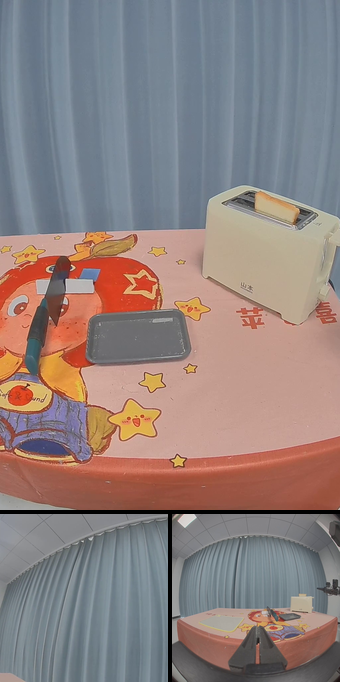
depth from camera for the spot at (x=86, y=606)
(A) 0.26 metres
(B) 0.45 metres
(C) 0.78 metres
(D) 1.34 metres

D

Estimate the distance from the camera to the spot at (x=123, y=538).
(A) 1.55 metres
(B) 0.44 metres
(C) 0.83 metres
(D) 0.24 metres

A

The spot at (x=103, y=678) and the spot at (x=121, y=548): distance?
(A) 2.35 metres
(B) 1.54 metres

B

I'd like the distance from the camera to the spot at (x=145, y=667).
(A) 0.37 metres
(B) 0.67 metres

B

I want to know how far the spot at (x=24, y=575) is from the camera.
(A) 1.38 metres
(B) 2.05 metres
(C) 3.05 metres

C

Length of the straight line joining the spot at (x=123, y=538) and the spot at (x=103, y=647)?
(A) 1.49 metres
(B) 0.86 metres
(C) 0.28 metres
(D) 0.49 metres

A

depth from camera for the spot at (x=121, y=548)
(A) 0.92 metres
(B) 1.47 metres

B

Depth to the spot at (x=103, y=647), please.
(A) 0.95 metres
(B) 0.63 metres
(C) 1.44 metres
(D) 2.17 metres

A

